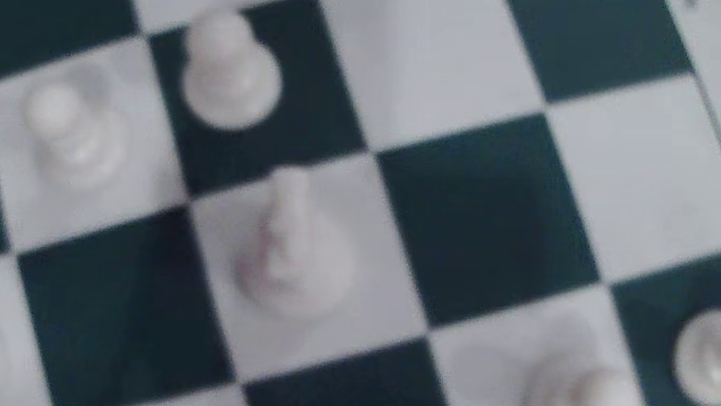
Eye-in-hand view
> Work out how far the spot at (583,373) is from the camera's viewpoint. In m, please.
Somewhere near 0.160 m.
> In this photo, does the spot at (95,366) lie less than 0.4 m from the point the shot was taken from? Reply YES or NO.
YES
